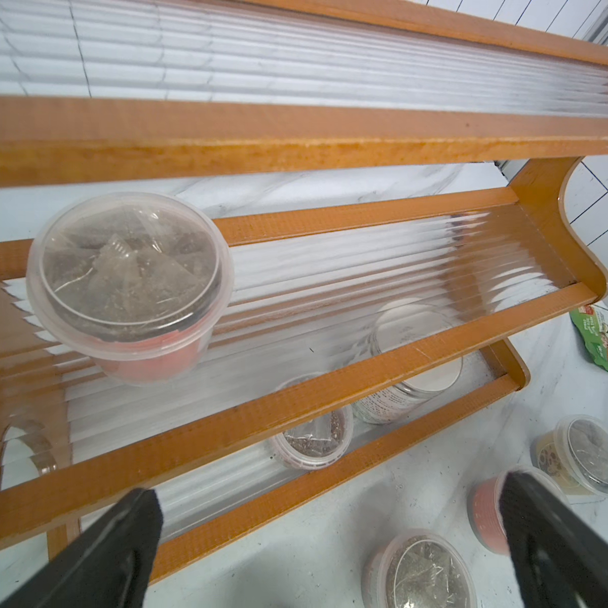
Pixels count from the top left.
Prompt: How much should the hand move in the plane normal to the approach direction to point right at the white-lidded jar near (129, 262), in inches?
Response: 2.9 in left, 1.5 in up

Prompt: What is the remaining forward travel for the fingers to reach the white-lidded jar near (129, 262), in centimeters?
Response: 7.3 cm

